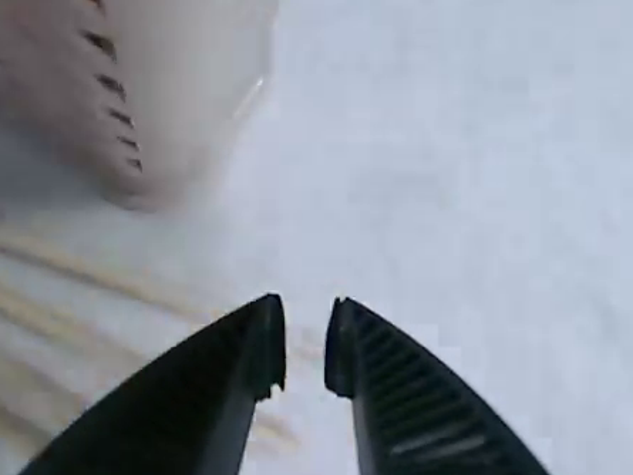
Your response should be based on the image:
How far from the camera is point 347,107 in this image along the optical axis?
0.208 m

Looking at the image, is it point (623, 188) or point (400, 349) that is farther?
point (623, 188)

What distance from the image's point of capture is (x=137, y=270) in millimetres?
188

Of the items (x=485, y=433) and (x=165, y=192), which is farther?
(x=165, y=192)

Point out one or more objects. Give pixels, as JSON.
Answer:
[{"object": "basket", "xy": [87, 13]}]

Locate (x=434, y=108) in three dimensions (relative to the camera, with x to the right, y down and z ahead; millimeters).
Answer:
(40, -43, 214)

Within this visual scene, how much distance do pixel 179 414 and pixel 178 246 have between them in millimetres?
101

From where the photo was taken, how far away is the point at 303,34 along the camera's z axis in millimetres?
208

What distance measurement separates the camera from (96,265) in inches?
7.33

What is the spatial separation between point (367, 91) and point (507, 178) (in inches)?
2.19

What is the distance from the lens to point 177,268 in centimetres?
19.0

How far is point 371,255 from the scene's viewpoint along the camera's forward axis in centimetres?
20.3

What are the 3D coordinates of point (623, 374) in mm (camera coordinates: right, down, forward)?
(102, 45, 215)

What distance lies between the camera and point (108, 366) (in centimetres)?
18.3

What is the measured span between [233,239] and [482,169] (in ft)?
0.285

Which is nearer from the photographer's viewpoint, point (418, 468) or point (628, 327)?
point (418, 468)

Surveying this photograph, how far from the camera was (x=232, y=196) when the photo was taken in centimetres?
19.7
